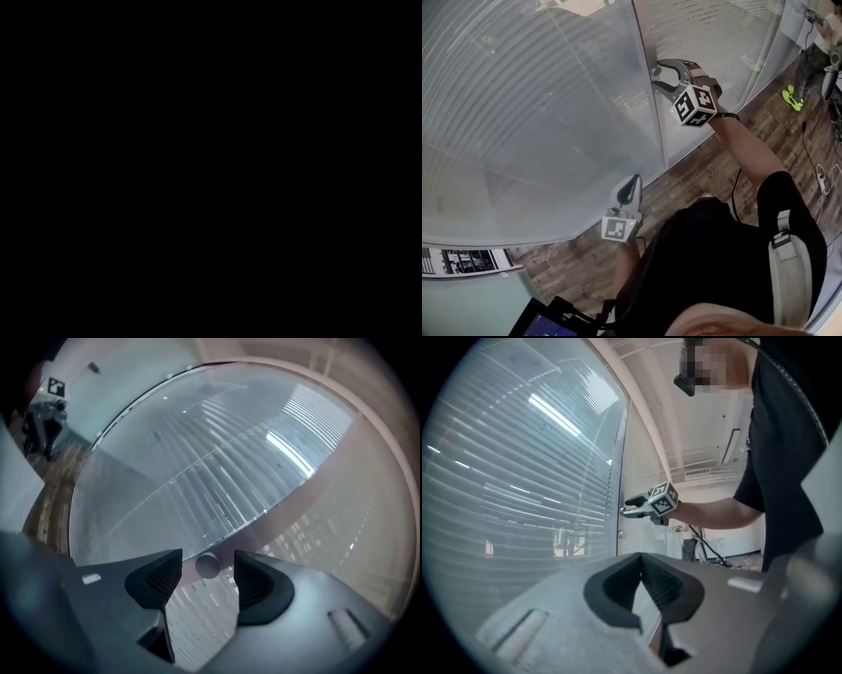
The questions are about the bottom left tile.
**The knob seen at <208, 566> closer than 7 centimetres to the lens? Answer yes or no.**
No

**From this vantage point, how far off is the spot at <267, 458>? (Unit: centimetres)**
15.9

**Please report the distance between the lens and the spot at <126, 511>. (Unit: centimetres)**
22.5

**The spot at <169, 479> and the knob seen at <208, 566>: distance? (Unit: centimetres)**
18.5

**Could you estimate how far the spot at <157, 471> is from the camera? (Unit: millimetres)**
227

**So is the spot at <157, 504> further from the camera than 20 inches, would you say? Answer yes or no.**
No

